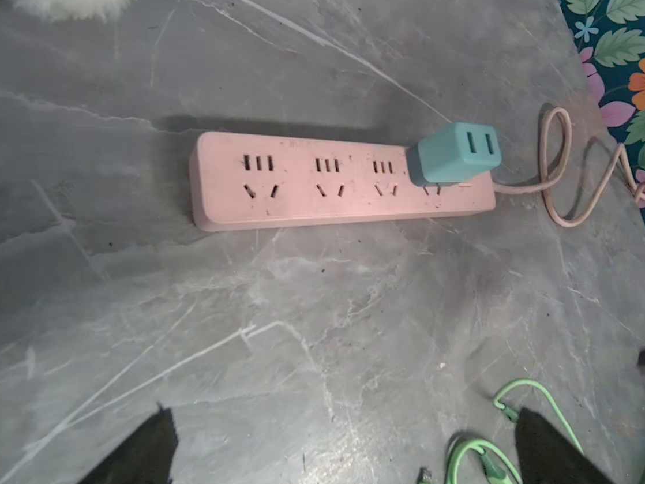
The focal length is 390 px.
Suppose you drive the end effector forward by 26 centimetres. Would you still come up short of the pink power strip at [262, 180]?
No.
For the next grasp on the pink power strip at [262, 180], shift left or shift right?
Left.
For a straight-on approach to the teal charger block at [458, 152], what lateral and vertical repositioning does the gripper need first? Write numbers in words.
Right by six centimetres / up by two centimetres.
How far back from the lens is the teal charger block at [458, 152]? Write numbers in words.
Twenty-three centimetres.
